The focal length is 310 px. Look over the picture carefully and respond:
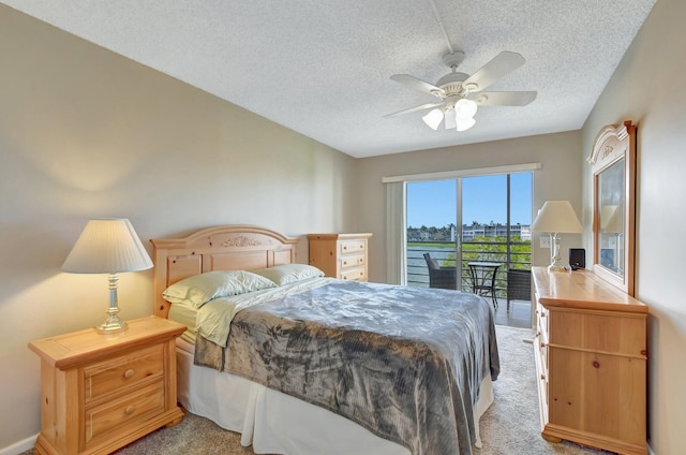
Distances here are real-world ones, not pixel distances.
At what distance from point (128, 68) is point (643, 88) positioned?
341 centimetres

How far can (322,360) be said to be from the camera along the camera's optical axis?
1675mm

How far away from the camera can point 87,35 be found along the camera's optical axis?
2.04m

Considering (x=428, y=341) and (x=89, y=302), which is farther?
(x=89, y=302)

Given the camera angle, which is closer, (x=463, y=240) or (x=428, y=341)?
(x=428, y=341)

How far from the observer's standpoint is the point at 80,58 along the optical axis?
6.79ft

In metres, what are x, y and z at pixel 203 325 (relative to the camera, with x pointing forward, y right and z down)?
(2.10, -0.93, 0.66)

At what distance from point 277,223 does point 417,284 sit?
260 cm

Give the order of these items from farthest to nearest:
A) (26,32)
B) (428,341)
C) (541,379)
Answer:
(541,379) > (26,32) > (428,341)

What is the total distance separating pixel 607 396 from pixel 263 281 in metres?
2.43

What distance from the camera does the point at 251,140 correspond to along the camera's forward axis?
333 cm

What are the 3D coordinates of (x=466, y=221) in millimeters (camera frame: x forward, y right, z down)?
(4613, 1814, -86)

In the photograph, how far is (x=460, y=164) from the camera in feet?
14.9

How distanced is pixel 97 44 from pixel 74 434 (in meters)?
2.37

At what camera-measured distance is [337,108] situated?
10.4 feet

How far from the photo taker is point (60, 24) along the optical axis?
1.92m

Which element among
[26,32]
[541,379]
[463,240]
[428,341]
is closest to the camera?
[428,341]

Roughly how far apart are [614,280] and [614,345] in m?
0.70

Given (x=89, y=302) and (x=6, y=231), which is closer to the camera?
(x=6, y=231)

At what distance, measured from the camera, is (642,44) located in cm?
189

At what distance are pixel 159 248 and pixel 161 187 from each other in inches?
19.4

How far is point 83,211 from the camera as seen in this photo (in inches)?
81.7

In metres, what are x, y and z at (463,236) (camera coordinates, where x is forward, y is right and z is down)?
(4.62, 1.77, 0.13)
